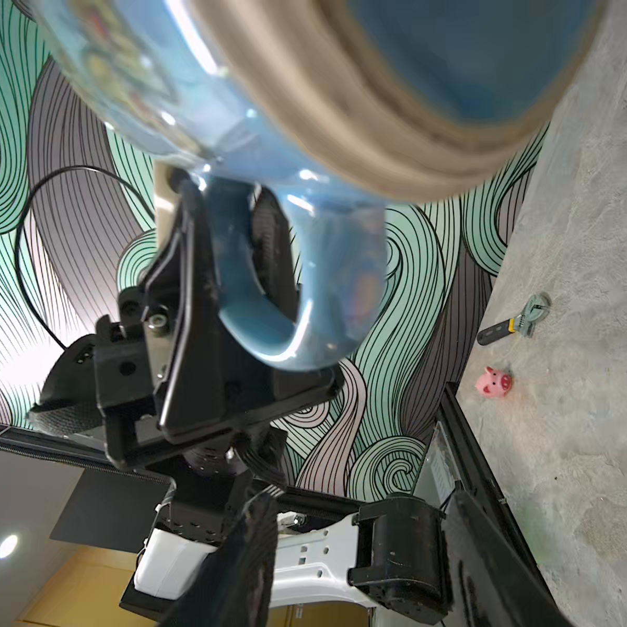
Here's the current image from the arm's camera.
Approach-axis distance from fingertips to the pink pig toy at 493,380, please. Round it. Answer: ~29 centimeters
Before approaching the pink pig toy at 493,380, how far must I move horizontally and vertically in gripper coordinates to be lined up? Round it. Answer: 17 centimeters right / 18 centimeters down
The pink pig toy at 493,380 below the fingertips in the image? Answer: no
